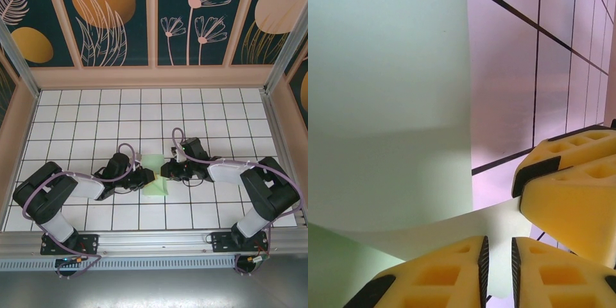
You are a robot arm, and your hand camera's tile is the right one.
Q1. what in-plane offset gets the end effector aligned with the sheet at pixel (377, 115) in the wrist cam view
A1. 4.5 cm left and 4.4 cm up

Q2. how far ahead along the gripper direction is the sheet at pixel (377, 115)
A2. roughly 2.0 cm

